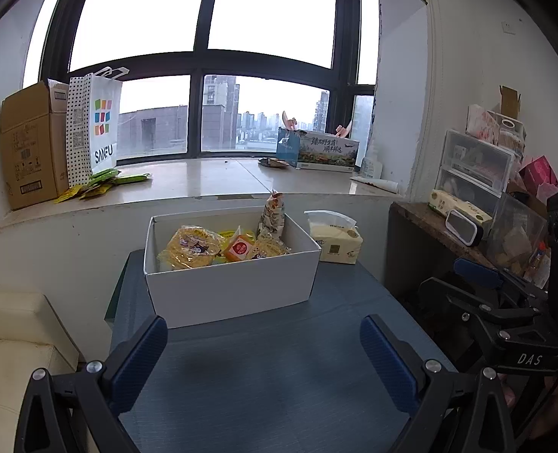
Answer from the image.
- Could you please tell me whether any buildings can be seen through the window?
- Yes, several buildings.
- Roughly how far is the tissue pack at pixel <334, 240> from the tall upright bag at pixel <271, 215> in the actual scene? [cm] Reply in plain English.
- About 17.1 cm.
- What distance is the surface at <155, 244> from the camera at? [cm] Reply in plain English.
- I'd estimate 45.2 cm.
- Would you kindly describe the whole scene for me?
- A dark blue-grey table stands in a bright room, with an open white box of wrapped packs at its far end. Black robotic arms reach in from the near side, and a large window with a wide sill looks out over a city. Bags, boxes and clear drawers are stored on the sill and on a counter to the right.
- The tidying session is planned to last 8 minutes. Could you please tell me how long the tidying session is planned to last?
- The tidying session is planned to last 8 minutes.
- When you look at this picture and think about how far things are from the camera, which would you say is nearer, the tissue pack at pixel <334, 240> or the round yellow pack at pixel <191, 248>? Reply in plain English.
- Going with the round yellow pack.
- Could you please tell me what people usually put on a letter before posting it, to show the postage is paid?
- A postage stamp.
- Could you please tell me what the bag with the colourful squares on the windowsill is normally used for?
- It is normally used for carrying shopping or other belongings.
